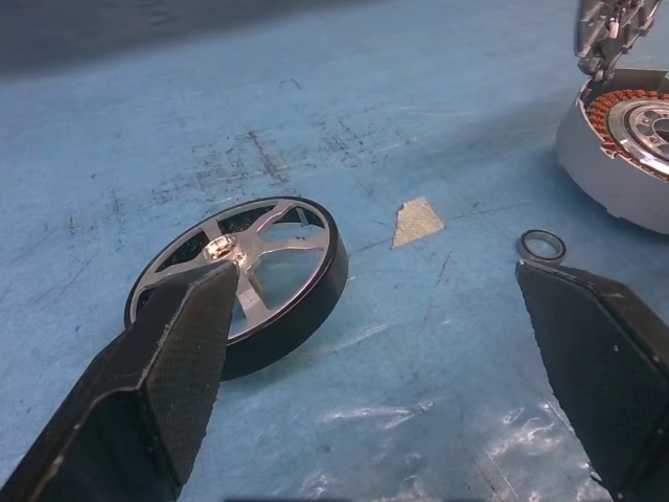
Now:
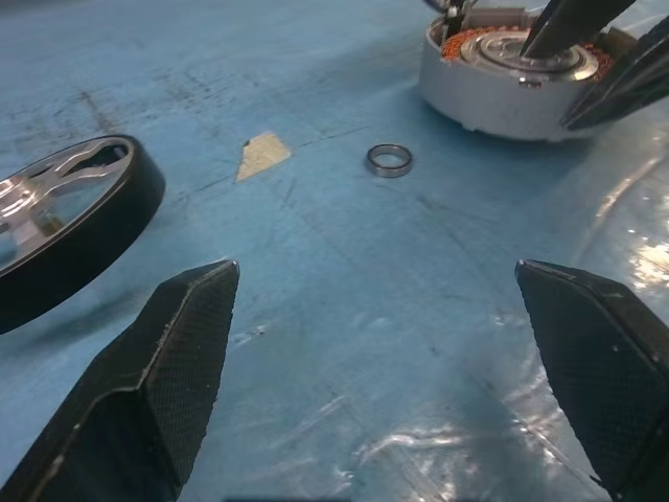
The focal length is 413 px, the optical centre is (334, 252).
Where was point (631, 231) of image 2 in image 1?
out of view
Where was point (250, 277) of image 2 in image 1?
[411, 351]
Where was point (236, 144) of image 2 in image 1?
[391, 207]
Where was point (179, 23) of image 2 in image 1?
[330, 66]
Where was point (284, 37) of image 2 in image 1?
[432, 91]
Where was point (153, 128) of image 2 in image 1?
[313, 177]
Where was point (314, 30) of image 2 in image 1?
[460, 87]
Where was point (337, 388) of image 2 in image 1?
[495, 482]
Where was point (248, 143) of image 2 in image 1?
[402, 207]
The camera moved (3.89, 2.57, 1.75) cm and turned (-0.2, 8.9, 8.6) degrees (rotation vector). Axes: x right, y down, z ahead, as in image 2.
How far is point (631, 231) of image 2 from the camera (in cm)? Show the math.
Match in image 1: out of view, so can't triangulate
Depth: about 14.8 cm
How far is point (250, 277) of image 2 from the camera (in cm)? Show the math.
Match in image 1: (411, 351)
Lens distortion: small
Without the rotation = (411, 351) rotated by (0.2, -8.9, -8.6) degrees = (360, 340)
Parallax in x = 360 - 250 = 110 px
Pixels from centre = 360 - 334 = 26 px
Depth = (focal length * move right - pixels from centre * move ahead) / parallax = (413 * 3.89 - 26 * 1.75) / 110 = (1606.57 - 45.5) / 110 = 1561.07 / 110 = 14.2 cm
